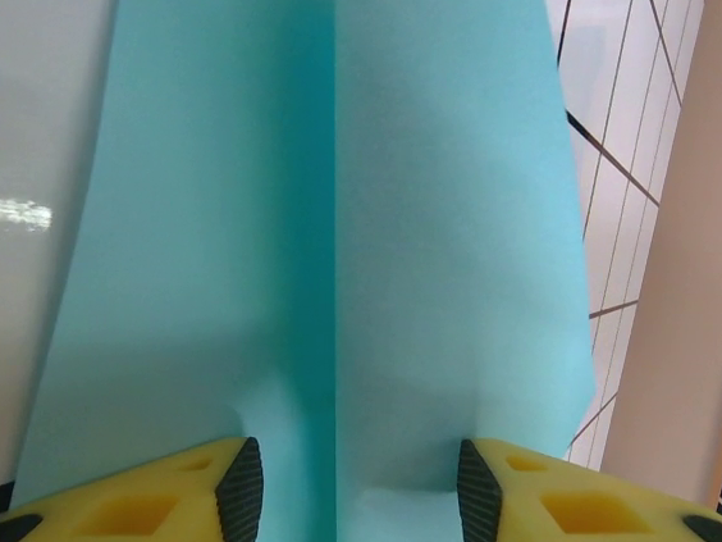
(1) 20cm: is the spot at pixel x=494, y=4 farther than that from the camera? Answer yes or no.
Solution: No.
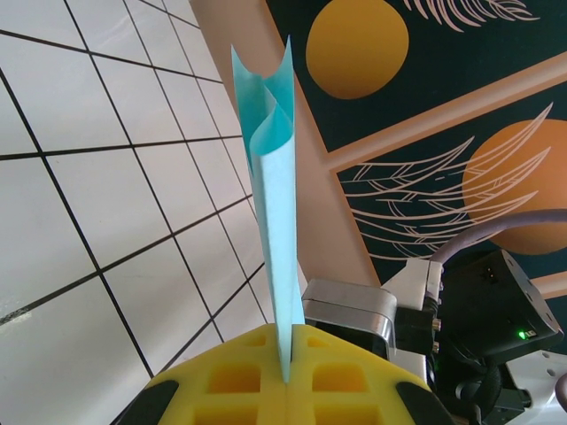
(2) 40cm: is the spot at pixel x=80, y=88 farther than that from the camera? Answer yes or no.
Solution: No.
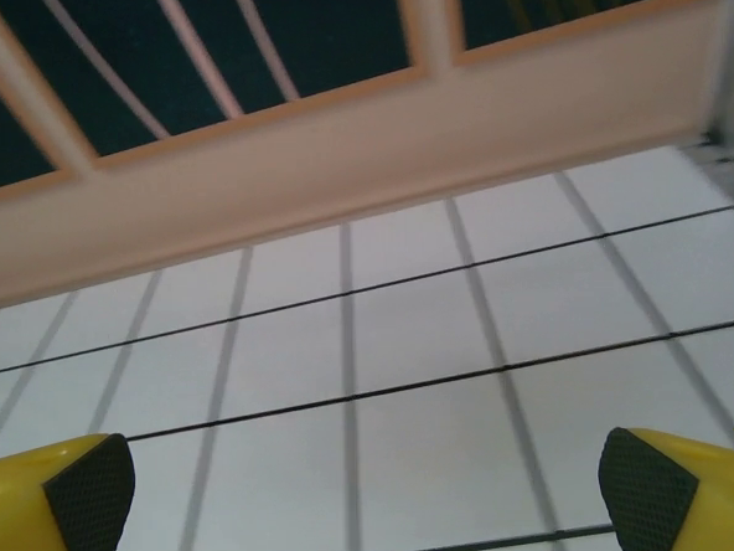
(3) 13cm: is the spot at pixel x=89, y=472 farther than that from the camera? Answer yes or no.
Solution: No.
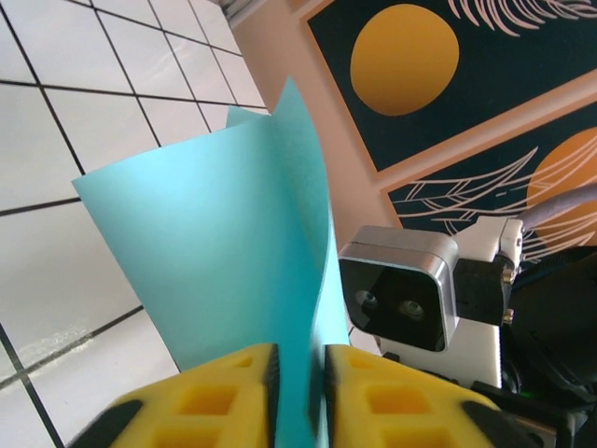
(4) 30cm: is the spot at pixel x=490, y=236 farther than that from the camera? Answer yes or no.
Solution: No.
